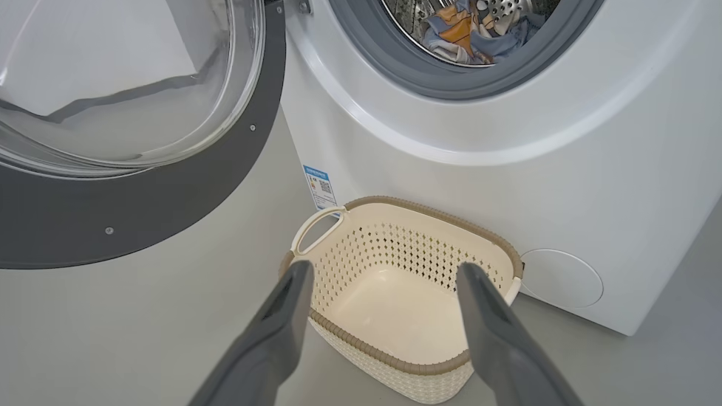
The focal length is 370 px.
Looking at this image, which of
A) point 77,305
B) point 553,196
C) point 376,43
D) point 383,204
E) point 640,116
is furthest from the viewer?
point 77,305

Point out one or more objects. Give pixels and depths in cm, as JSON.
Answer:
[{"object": "basket", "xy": [411, 367], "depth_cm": 33.5}]

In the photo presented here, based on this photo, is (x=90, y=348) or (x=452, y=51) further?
(x=90, y=348)

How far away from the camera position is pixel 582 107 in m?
0.332

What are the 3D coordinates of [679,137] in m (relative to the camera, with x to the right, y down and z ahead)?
(0.261, -0.054, 0.284)

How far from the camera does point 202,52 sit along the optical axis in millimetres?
409

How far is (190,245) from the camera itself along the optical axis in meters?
0.763

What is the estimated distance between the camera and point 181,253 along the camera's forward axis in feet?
2.455

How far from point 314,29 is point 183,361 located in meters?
0.513

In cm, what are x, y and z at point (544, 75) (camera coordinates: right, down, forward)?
(17.6, -12.2, 34.3)

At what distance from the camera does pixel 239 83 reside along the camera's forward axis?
446 millimetres

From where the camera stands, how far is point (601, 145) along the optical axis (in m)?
0.328

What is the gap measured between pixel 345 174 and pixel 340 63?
18.3cm

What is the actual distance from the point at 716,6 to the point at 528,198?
0.752 ft

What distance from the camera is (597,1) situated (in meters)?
0.285

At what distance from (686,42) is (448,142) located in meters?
0.246

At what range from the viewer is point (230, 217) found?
32.06 inches

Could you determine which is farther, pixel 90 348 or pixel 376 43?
pixel 90 348
